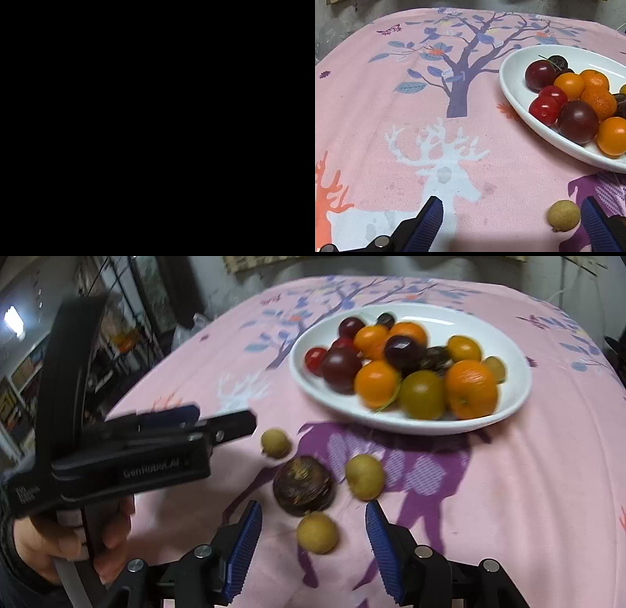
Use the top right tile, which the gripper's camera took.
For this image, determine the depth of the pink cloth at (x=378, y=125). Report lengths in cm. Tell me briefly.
The estimated depth of the pink cloth at (x=378, y=125) from the camera is 21.8 centimetres.
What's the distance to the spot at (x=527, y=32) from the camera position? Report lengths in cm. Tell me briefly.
The spot at (x=527, y=32) sits 41.2 centimetres from the camera.
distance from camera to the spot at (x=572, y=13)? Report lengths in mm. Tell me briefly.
From the lens, the spot at (x=572, y=13) is about 872 millimetres away.
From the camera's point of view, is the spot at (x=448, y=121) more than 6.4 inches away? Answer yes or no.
Yes.
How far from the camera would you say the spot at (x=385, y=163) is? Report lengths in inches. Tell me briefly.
From the lens, the spot at (x=385, y=163) is about 7.2 inches away.
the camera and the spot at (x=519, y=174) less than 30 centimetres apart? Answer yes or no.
Yes.
